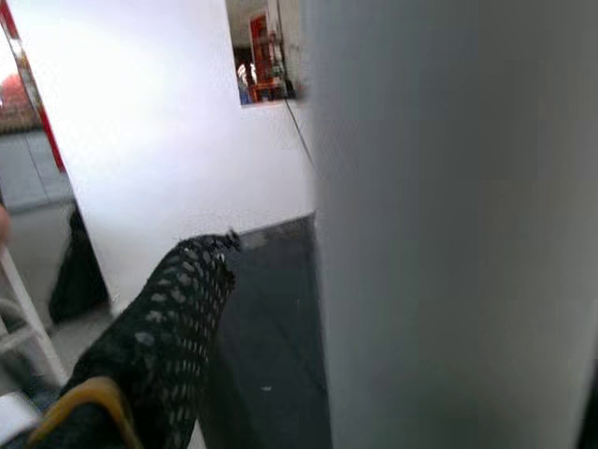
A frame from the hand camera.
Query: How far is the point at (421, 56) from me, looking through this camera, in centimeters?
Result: ~3.9 centimeters
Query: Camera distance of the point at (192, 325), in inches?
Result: ~3.0 inches
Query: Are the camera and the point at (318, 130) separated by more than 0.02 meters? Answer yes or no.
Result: Yes
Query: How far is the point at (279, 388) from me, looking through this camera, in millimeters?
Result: ~355 millimeters
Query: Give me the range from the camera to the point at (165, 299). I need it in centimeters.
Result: ~7.5 centimeters
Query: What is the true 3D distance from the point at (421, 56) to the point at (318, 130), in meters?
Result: ~0.014 meters
